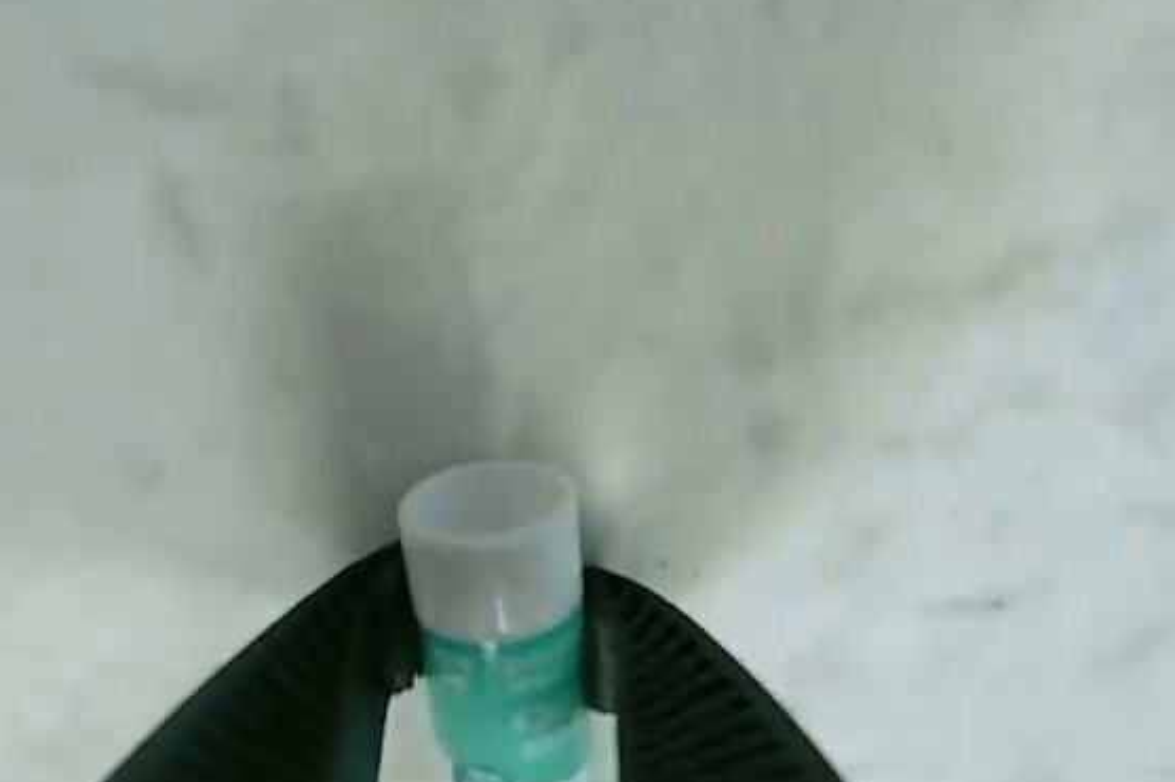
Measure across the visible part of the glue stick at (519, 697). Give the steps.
Real size ≈ 1.9 cm
Endpoints: (431, 703), (580, 693)
Apparent size = √((580 - 431)² + (703 - 693)²) = 149 px
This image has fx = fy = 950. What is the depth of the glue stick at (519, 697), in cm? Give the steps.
Depth = focal length · real size / apparent size = 950 · 1.9 / 149 = 12.1 cm
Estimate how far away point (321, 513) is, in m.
0.132
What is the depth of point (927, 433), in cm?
13.0
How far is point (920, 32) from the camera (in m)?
0.109
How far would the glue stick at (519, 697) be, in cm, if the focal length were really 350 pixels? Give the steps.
Depth = focal length · real size / apparent size = 350 · 1.9 / 149 = 4.5 cm
